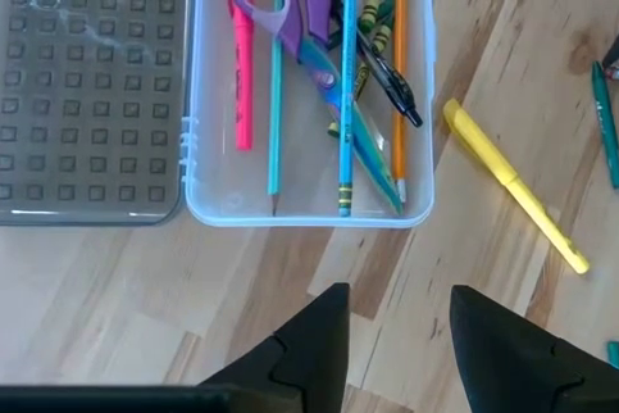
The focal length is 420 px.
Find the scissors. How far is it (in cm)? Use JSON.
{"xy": [282, 21], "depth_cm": 24.1}
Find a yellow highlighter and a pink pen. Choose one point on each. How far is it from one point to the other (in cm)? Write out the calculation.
Yellow highlighter: pixel (464, 127), depth ~ 25.8 cm
Pink pen: pixel (242, 21), depth ~ 25.4 cm
Offset in the image plane ~ 15.2 cm
Depth offset = 25.8 - 25.4 = 0.4 cm
Distance = sqrt(offset in the image plane**2 + depth offset**2) = sqrt(15.2**2 + 0.4**2) = 15.2 cm
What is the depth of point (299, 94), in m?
0.260
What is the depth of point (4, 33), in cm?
24.5
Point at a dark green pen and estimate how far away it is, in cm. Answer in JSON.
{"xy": [599, 77], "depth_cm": 27.9}
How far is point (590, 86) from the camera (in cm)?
28.2
